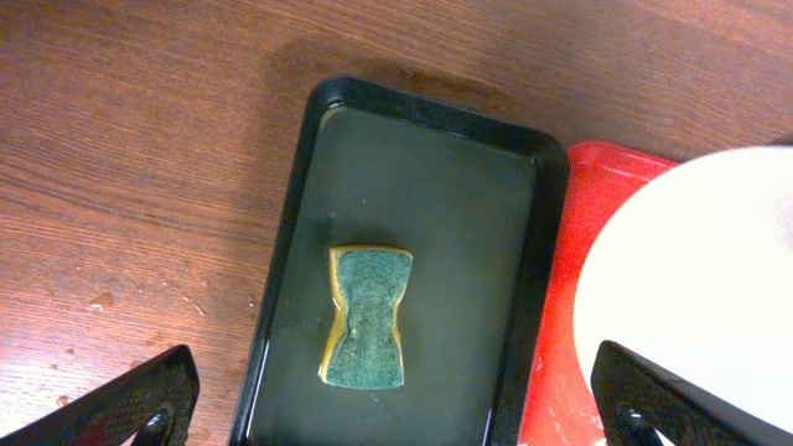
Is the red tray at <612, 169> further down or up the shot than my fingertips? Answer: Up.
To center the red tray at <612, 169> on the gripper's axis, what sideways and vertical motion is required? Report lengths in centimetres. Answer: Right: 18.1 centimetres, then down: 3.5 centimetres.
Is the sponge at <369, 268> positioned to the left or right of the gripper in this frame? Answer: Left.
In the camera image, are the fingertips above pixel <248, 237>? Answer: No.
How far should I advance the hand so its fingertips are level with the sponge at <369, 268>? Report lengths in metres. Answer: Approx. 0.159 metres.
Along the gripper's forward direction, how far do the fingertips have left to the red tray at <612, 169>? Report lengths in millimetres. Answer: Approx. 253 millimetres.
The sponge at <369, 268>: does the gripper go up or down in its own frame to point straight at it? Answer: Down.
